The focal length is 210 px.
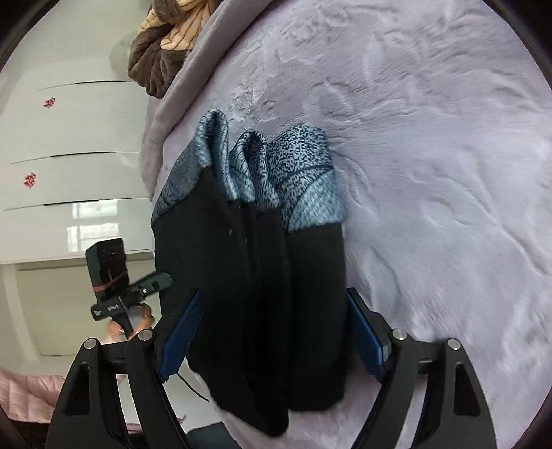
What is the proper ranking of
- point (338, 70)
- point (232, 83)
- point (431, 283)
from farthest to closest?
point (232, 83), point (338, 70), point (431, 283)

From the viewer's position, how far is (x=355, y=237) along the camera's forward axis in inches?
4.37

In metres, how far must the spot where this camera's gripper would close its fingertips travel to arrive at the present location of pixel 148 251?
1.453

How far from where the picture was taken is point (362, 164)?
10.5 centimetres

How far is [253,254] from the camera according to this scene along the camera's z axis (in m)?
0.114

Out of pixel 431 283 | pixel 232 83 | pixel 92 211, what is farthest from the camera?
pixel 92 211

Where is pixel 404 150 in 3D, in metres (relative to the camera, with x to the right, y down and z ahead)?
(0.065, -0.041, 0.085)

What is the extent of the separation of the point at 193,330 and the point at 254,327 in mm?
37

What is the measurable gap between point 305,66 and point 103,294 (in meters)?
0.338

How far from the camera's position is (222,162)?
114 millimetres

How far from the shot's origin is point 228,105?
193 mm

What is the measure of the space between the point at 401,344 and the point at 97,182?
5.297ft

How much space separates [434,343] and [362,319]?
0.040 m

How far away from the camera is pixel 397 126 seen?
0.085 meters

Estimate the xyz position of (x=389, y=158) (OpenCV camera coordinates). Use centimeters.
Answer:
(6.0, -3.9, 9.1)

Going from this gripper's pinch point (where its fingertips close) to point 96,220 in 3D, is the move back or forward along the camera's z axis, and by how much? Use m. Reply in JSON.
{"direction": "forward", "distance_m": 0.910}

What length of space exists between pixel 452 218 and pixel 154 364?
133mm

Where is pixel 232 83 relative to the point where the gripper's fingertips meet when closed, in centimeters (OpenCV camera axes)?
(-4.5, -19.8, 5.4)

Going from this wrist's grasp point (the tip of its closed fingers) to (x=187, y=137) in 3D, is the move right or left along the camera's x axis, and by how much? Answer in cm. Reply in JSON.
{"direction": "left", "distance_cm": 14.3}

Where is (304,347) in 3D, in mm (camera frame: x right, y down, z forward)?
(17, 61, 103)

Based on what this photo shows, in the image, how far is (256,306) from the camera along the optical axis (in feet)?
0.373

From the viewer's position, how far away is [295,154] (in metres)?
0.107

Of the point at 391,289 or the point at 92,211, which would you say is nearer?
the point at 391,289

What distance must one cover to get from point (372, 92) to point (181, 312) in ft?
0.497

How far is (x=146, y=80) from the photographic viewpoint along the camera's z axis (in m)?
0.316

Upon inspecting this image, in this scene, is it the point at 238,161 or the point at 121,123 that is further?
the point at 121,123

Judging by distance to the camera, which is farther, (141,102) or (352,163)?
(141,102)
